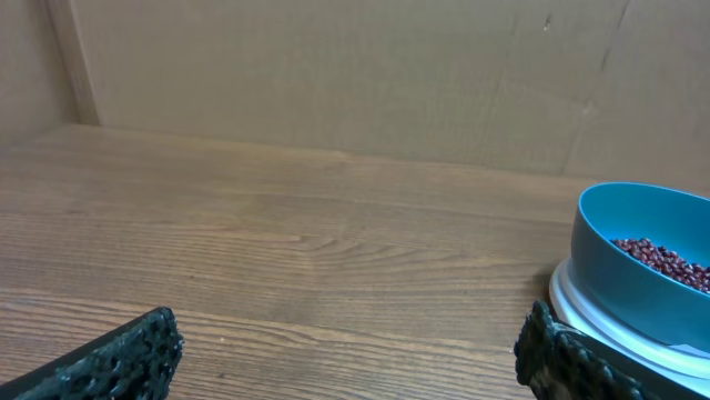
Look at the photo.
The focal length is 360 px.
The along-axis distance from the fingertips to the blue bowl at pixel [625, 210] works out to 24 centimeters.
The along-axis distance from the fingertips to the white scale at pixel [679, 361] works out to 11 centimeters.
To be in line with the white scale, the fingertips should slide 23 centimeters right.
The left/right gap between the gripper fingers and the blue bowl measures 26 centimeters right.
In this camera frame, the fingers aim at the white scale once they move down.
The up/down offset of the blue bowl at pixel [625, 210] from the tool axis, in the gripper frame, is 9 centimeters down.
